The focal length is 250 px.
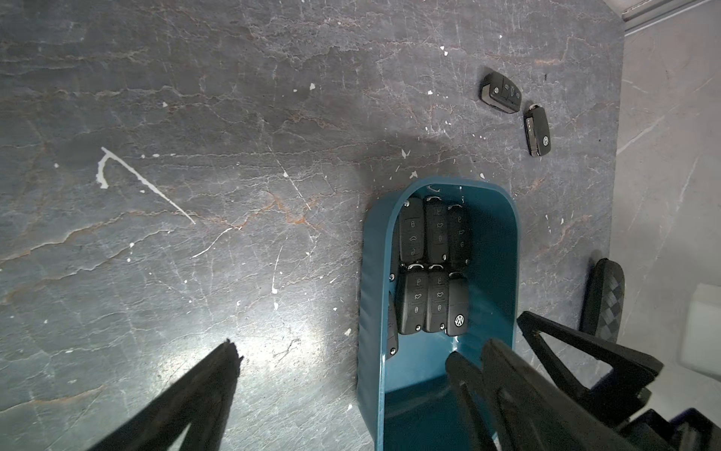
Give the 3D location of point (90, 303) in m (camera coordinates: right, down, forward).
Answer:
(-0.178, 0.054, 0.167)

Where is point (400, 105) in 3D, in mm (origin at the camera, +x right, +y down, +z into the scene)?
(43, -110, 268)

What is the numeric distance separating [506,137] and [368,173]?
0.223 meters

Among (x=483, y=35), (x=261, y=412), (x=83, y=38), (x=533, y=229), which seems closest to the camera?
(x=83, y=38)

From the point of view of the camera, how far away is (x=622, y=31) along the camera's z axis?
506mm

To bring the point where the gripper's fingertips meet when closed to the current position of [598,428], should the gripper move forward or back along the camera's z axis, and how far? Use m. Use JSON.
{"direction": "back", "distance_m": 0.038}

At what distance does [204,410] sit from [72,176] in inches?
6.95

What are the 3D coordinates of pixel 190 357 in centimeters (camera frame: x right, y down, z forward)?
(-12.9, 10.1, 19.3)

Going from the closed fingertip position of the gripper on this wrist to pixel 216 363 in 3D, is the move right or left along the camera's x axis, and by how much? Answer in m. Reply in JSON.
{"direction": "left", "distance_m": 0.048}

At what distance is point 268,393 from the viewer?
8.61 inches

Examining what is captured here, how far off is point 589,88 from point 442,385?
53.0 centimetres

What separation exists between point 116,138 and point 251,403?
21.4cm

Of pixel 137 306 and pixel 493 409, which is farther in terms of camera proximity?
pixel 137 306

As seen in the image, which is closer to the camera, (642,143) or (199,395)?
(199,395)

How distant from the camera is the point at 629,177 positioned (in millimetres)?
521

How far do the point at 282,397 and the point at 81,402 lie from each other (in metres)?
0.134

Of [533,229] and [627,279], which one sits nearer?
[533,229]

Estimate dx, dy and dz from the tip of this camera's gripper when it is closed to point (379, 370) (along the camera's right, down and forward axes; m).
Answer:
(0.015, 0.059, 0.096)

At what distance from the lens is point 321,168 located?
0.233 meters

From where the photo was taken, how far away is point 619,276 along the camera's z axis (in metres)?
0.451

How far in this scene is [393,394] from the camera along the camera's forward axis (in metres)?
0.271

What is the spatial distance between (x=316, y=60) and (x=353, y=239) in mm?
158

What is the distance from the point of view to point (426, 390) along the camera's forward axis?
0.287m

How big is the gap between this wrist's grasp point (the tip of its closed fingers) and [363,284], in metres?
0.140

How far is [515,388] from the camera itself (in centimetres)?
7.7

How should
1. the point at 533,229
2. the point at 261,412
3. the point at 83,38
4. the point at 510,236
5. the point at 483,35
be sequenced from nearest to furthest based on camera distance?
1. the point at 83,38
2. the point at 261,412
3. the point at 510,236
4. the point at 483,35
5. the point at 533,229

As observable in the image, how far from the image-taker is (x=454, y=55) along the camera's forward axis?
0.985 ft
